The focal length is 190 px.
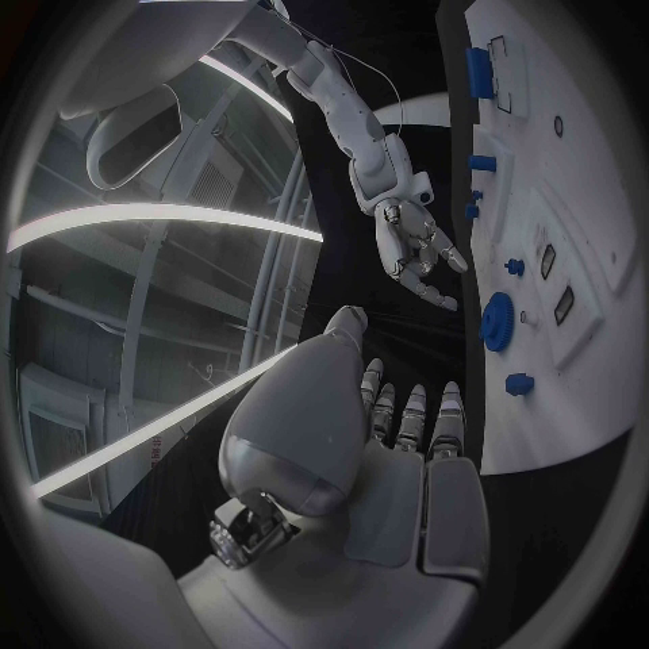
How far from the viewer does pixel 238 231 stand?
7.672 feet

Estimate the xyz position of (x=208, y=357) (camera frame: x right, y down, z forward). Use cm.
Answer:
(-159.5, 36.4, 219.3)

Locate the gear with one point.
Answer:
[496,323]

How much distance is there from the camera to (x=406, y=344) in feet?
3.303

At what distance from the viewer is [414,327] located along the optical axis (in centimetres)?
105.8

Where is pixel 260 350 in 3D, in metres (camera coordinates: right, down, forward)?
(-0.845, 0.274, 2.260)

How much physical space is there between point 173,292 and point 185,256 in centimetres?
39.9

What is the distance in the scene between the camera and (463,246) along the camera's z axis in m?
0.402

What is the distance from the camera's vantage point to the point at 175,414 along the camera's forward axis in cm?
117.8

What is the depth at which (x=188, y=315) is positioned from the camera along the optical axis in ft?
6.475

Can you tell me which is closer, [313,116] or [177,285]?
[313,116]

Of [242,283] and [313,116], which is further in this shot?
[242,283]

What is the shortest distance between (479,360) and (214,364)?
106.76 inches

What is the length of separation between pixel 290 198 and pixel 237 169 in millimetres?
959

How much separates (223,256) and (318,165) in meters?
1.645

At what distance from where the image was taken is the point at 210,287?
210.5cm

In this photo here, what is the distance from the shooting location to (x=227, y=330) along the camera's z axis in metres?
2.282

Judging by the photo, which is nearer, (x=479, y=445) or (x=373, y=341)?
(x=479, y=445)
